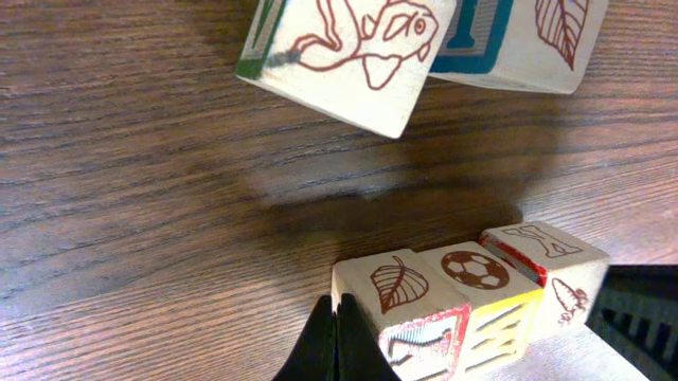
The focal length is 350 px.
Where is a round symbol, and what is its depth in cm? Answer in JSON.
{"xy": [469, 266], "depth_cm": 11.5}
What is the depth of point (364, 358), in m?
0.063
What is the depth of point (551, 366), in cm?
19.9
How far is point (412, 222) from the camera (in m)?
0.119
